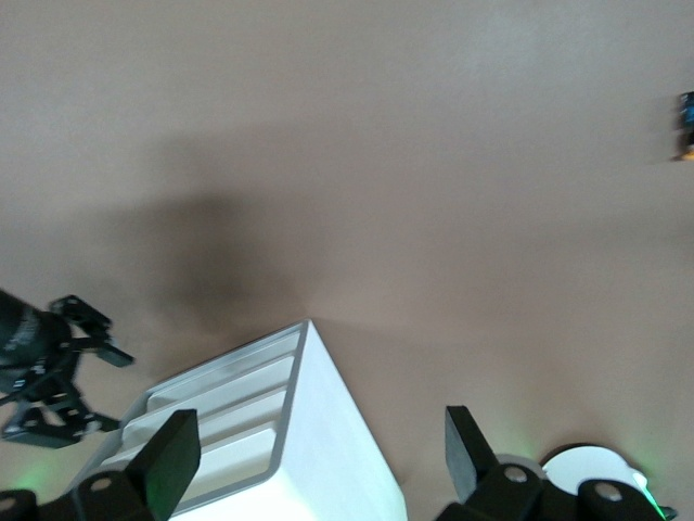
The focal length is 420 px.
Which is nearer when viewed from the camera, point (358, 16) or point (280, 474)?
point (280, 474)

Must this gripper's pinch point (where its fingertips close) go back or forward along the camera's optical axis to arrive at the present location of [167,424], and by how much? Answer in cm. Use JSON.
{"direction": "back", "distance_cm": 2.9}

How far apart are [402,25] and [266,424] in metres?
0.45

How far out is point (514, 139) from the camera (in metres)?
0.51

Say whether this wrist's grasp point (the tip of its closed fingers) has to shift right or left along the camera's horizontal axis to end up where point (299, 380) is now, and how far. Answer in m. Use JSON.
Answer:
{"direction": "left", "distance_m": 0.042}

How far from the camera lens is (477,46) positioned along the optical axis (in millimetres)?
478

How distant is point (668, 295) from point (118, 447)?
2.428 feet

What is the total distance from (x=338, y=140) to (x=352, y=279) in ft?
0.60

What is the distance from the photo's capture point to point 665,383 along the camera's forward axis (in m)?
0.62

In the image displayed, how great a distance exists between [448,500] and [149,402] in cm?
50.4

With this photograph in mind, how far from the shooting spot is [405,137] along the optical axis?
1.680 ft

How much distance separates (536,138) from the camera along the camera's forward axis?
50.9cm

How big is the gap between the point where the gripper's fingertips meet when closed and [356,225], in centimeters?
40.0

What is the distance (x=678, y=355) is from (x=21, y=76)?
3.099ft

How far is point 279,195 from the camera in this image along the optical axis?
0.54 metres

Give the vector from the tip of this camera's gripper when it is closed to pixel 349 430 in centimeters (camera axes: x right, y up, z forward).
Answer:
(1.1, -16.1, 38.6)

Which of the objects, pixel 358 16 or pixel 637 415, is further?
pixel 637 415

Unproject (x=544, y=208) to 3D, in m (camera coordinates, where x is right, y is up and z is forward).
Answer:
(0.251, 0.068, 0.537)

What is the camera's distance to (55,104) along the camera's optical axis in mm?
507

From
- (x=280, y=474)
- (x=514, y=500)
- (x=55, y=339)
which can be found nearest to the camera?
(x=514, y=500)

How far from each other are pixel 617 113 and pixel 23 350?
0.67m

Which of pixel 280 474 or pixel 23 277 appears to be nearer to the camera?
pixel 280 474

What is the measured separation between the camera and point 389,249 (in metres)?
0.56

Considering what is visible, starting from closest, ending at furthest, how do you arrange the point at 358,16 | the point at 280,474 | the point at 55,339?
the point at 280,474, the point at 55,339, the point at 358,16

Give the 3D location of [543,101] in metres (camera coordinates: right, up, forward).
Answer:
(0.231, 0.191, 0.495)

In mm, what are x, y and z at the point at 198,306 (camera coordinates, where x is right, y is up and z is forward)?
(-212, -63, 591)

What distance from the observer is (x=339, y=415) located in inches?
21.03
